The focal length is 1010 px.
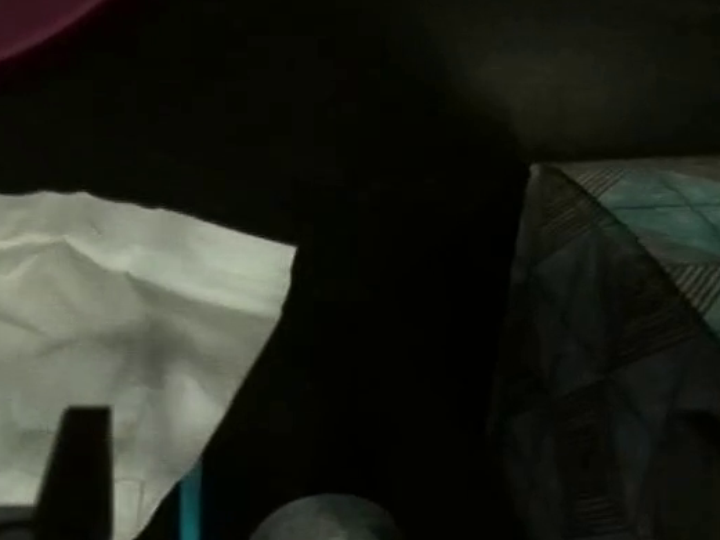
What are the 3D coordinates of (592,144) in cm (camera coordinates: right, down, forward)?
(6.7, -3.7, 31.9)

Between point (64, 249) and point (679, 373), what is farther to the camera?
point (64, 249)

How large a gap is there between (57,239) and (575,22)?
0.512 ft

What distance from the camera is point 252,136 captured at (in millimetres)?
293

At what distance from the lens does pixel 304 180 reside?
0.303m

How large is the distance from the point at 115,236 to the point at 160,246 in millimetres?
13

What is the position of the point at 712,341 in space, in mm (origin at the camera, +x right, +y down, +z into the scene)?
(72, 16, 228)

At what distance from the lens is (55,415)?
1.004 feet

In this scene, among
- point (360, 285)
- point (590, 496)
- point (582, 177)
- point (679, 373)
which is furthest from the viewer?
point (360, 285)

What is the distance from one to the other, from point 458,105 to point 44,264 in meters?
0.127

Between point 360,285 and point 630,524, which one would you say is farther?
point 360,285

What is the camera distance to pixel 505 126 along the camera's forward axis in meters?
0.310

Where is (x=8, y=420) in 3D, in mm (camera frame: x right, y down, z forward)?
(-111, 47, 306)

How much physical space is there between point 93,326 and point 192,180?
0.171ft

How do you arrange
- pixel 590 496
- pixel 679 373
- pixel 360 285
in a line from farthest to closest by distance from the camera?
1. pixel 360 285
2. pixel 590 496
3. pixel 679 373

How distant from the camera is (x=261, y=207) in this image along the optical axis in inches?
11.99

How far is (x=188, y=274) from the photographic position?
289mm

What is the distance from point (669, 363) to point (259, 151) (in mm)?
125

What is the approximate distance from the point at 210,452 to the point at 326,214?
0.305 ft

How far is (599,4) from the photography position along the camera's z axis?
0.984 feet

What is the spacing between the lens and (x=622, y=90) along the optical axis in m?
0.313

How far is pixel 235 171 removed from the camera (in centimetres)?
29.7

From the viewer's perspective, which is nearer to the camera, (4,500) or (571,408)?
(571,408)
